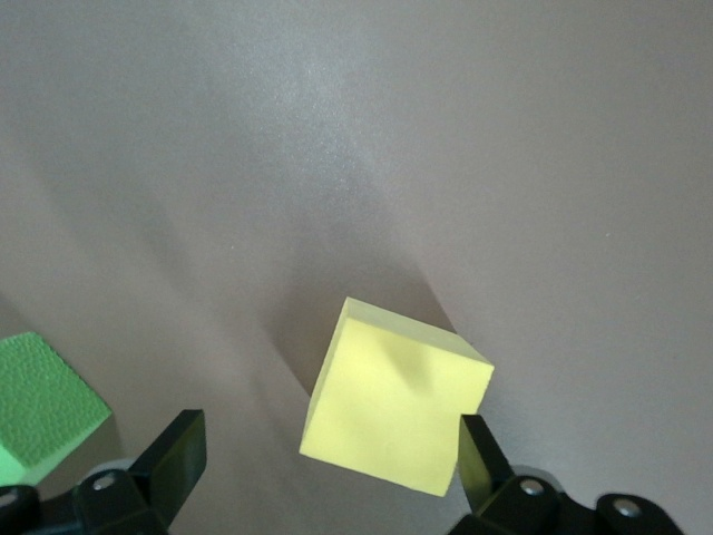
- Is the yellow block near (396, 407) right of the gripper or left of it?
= right
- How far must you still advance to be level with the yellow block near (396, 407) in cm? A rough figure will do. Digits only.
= 1
